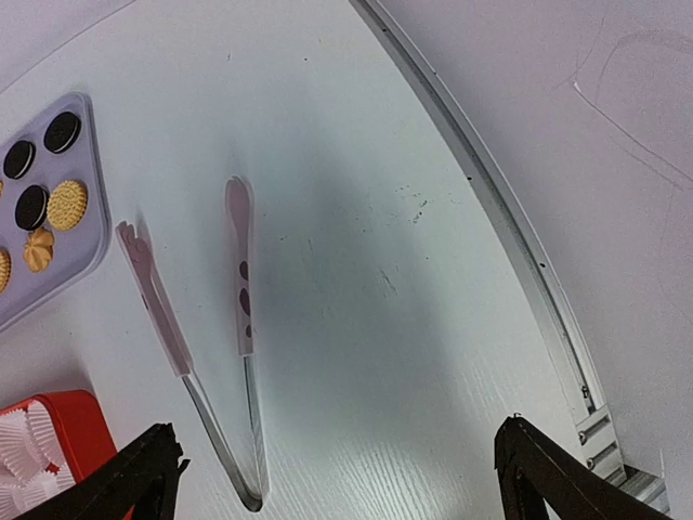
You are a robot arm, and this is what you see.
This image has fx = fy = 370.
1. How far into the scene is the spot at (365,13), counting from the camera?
32.0 cm
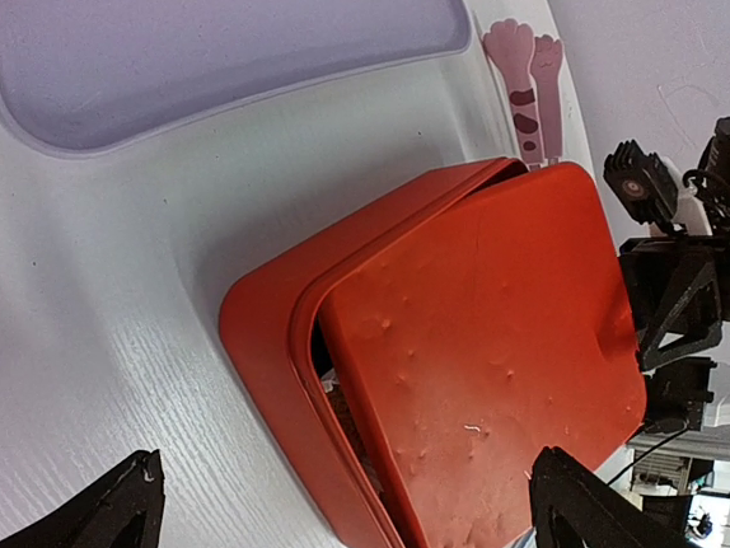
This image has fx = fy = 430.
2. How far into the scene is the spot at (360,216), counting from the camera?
20.7 cm
